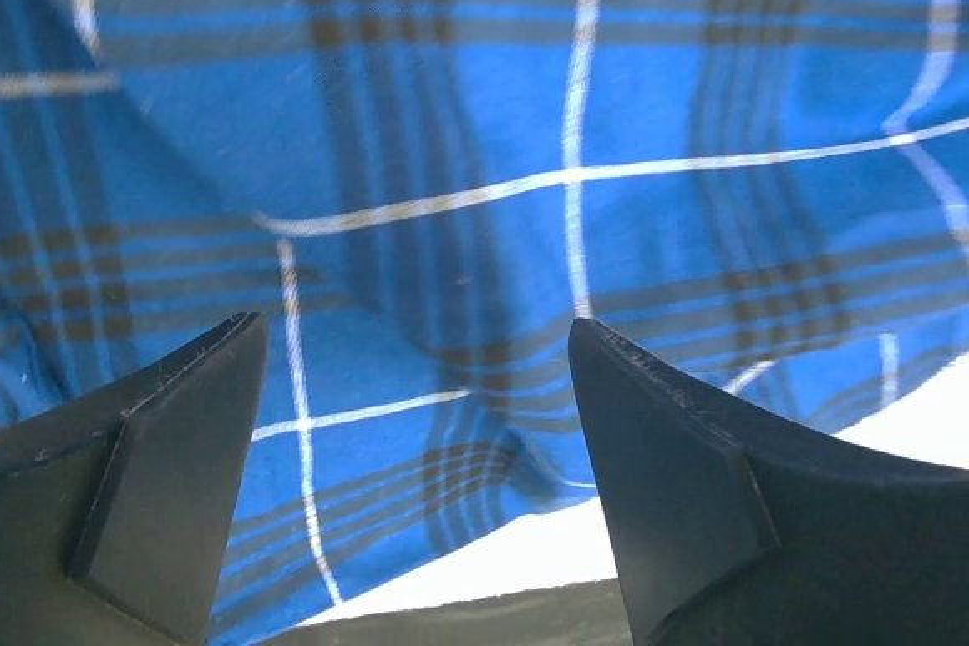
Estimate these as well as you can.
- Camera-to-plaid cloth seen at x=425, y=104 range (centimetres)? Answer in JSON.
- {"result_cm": 17.4}
